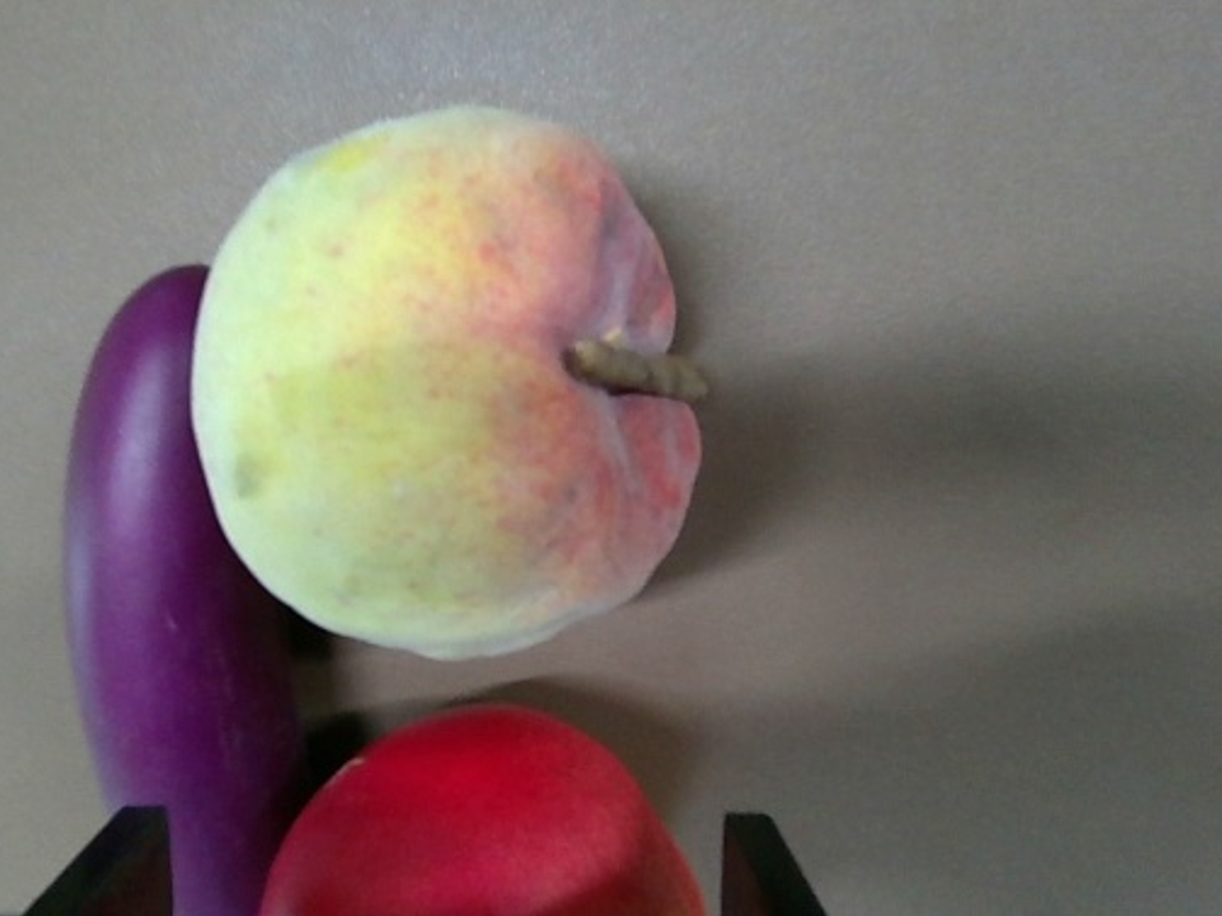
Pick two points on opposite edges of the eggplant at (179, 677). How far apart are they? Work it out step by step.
Actual size ≈ 3.7 cm
Edge pixels: (81, 698), (286, 656)
Size in pixels = sqrt((286 - 81)^2 + (698 - 656)^2) = 209 px
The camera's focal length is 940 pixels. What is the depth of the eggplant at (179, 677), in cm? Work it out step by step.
Depth = focal length * actual size / size in pixels = 940 * 3.7 / 209 = 16.6 cm
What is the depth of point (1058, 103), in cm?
15.2
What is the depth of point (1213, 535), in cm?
16.0
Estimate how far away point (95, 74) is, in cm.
18.4
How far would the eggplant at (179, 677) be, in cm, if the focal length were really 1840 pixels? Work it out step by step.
Depth = focal length * actual size / size in pixels = 1840 * 3.7 / 209 = 32.6 cm
